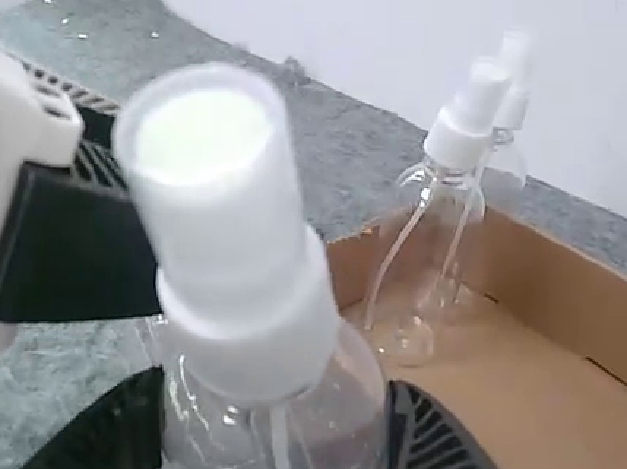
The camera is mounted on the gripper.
How much distance separates the camera from the point at (211, 384)? [m] Answer in JSON.

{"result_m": 0.095}

How far into the scene is the point at (437, 325), counting from the camera? [m] Answer in JSON.

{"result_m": 0.350}

Say which is more distant from the camera: the point at (607, 103) or the point at (70, 127). Answer in JSON.

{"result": "point at (607, 103)"}

What distance is the point at (428, 192) from the camera at? [m] Answer in JSON.

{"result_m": 0.280}

What distance is the point at (165, 139) from the camera at? [m] Answer in JSON.

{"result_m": 0.070}

Find out if the point at (253, 363) is farther than 0.04 meters from the camera
Answer in JSON.

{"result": true}

I need the actual distance from the point at (437, 325) to the point at (70, 127), not the on-screen one. [m] Answer in JSON.

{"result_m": 0.281}

How far from the point at (211, 384) is the point at (253, 363)? [m] Answer in JSON.

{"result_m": 0.011}

